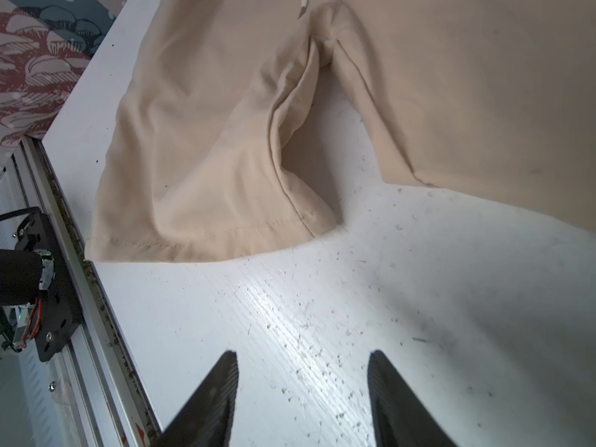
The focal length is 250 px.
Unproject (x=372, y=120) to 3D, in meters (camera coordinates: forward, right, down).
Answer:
(0.179, 0.054, -0.070)

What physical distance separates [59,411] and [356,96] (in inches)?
16.78

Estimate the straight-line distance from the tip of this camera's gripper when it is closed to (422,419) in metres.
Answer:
0.044

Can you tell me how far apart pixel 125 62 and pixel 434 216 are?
466 mm

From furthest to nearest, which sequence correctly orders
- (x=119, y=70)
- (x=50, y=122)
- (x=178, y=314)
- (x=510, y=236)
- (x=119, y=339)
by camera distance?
(x=50, y=122) → (x=119, y=70) → (x=119, y=339) → (x=178, y=314) → (x=510, y=236)

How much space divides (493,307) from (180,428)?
161 mm

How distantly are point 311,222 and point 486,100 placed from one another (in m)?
0.135

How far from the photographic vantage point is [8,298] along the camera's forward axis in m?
0.301

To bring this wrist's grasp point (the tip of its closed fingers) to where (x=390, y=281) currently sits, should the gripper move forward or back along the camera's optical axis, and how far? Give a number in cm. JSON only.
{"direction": "forward", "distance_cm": 7.1}

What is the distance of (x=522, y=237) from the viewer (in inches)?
5.52

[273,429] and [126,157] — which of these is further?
[126,157]

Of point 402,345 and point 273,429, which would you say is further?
point 273,429

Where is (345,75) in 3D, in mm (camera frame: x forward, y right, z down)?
(190, 37, -106)

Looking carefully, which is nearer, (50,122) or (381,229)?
(381,229)

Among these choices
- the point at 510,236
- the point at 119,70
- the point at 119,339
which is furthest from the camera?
the point at 119,70

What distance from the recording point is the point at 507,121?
5.94 inches

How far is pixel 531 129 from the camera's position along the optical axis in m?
0.146

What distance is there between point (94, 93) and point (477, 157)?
52.4 centimetres

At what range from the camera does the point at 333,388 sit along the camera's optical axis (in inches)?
6.71

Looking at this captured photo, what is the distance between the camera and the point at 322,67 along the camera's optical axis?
0.702 ft

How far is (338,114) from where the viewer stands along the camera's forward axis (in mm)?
199

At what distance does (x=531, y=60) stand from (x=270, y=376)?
26.5cm

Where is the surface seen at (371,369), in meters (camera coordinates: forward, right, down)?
(0.090, 0.026, 0.049)

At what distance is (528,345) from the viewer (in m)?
0.132

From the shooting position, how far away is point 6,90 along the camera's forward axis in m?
0.441

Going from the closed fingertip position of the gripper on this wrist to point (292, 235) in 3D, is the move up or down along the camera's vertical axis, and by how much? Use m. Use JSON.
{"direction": "up", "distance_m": 0.041}

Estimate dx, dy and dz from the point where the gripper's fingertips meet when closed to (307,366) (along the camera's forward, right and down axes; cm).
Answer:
(8.6, 0.6, 4.7)
